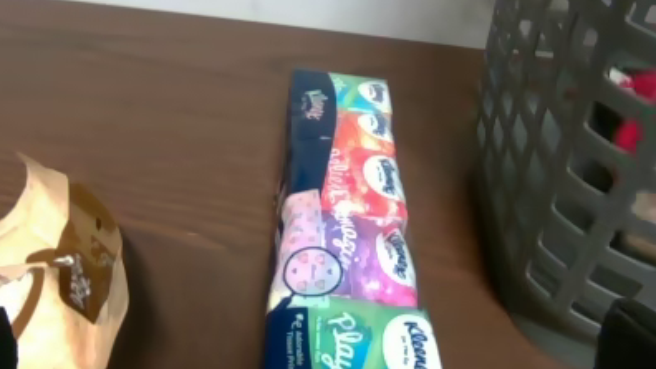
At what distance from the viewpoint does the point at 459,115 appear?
502mm

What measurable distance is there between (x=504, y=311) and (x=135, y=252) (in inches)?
8.62

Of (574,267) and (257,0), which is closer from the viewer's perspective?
(574,267)

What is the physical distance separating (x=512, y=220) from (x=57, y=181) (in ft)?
0.807

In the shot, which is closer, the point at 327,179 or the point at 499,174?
the point at 327,179

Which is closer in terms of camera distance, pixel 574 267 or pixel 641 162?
pixel 641 162

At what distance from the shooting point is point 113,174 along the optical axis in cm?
36.4

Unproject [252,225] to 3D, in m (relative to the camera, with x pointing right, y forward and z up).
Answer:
(-0.050, 0.347, -0.026)

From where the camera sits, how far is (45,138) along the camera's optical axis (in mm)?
382

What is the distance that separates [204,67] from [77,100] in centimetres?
12.6

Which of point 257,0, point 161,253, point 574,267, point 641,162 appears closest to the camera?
point 641,162

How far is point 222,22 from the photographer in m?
0.587

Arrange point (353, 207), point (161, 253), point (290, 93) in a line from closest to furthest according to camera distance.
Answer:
point (353, 207)
point (161, 253)
point (290, 93)

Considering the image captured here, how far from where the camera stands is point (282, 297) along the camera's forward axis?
0.774 feet

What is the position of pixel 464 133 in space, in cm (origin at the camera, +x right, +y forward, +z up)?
(11.6, 47.7, 4.5)

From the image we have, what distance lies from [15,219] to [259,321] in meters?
0.151

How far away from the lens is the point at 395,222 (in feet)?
0.925

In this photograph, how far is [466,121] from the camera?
49.6cm

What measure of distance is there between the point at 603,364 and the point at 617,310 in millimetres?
11

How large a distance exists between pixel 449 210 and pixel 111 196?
234mm

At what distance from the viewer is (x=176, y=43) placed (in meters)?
0.532

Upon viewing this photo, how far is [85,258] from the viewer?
255mm

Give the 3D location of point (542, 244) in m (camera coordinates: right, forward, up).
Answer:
(0.101, 0.270, -0.028)
